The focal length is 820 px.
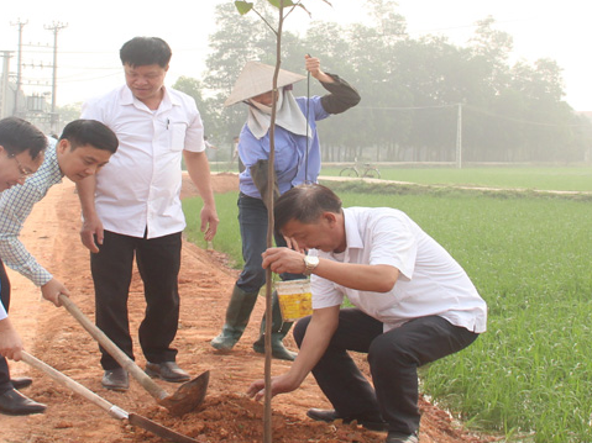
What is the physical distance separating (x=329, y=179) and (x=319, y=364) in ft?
86.5

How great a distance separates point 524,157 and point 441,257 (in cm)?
7017

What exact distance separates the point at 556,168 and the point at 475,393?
5799cm

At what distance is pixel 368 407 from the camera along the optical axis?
147 inches

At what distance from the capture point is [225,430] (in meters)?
3.45

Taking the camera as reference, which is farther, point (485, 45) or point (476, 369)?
point (485, 45)

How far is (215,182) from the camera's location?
2805 cm

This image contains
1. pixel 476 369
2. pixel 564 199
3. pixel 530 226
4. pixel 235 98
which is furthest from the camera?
pixel 564 199

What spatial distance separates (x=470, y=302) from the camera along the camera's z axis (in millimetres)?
3531

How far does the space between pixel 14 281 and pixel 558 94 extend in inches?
2788

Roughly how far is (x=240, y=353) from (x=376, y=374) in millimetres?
1931

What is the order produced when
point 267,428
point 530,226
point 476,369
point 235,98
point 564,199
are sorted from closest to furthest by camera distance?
1. point 267,428
2. point 235,98
3. point 476,369
4. point 530,226
5. point 564,199

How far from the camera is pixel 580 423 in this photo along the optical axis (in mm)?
3806

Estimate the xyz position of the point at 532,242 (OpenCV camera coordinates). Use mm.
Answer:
(2927, 254, 10648)

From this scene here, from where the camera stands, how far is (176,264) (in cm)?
426

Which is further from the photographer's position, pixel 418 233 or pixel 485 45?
pixel 485 45

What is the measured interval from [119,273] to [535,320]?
309 cm

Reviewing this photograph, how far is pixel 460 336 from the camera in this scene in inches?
137

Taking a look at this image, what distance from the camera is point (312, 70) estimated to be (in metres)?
3.99

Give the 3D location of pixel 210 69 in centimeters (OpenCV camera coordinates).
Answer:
(-597, -1063, 5694)

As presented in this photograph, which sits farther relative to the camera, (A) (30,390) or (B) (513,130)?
(B) (513,130)

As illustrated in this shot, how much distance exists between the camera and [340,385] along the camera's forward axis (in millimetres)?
3737

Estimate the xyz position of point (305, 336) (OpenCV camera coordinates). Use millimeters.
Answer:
(38, 486, 3530)
